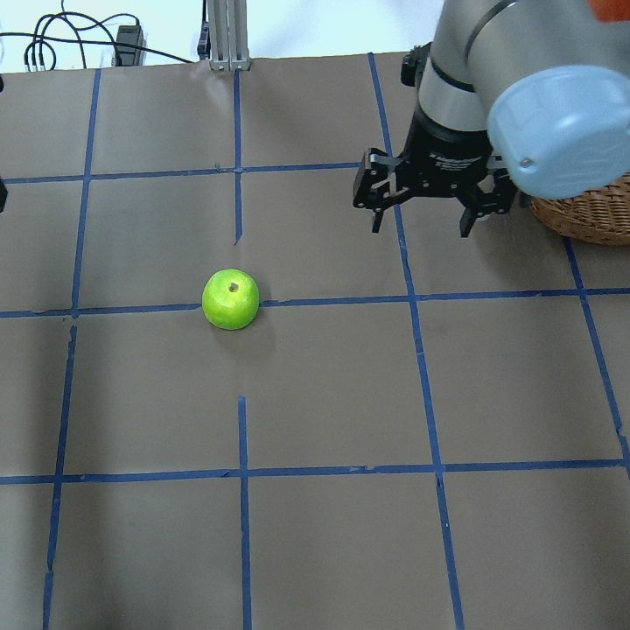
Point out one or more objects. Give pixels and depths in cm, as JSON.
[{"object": "aluminium frame post", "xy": [227, 19], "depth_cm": 97.4}, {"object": "black power adapter", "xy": [132, 35], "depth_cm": 119.5}]
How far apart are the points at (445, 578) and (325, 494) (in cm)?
16.7
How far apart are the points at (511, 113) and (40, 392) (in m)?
0.69
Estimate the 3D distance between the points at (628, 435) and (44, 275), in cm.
82.7
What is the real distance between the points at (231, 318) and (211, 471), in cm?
20.3
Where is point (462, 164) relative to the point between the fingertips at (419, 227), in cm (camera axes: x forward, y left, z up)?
-13.6, 0.7, 3.4
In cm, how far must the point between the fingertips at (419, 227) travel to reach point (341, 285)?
23.8
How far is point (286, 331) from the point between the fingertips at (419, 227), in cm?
26.8
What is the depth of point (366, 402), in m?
0.81
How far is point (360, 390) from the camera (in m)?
0.82
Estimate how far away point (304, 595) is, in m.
0.72
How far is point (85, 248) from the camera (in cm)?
93.9
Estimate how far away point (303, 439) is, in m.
0.80
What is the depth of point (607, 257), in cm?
88.0
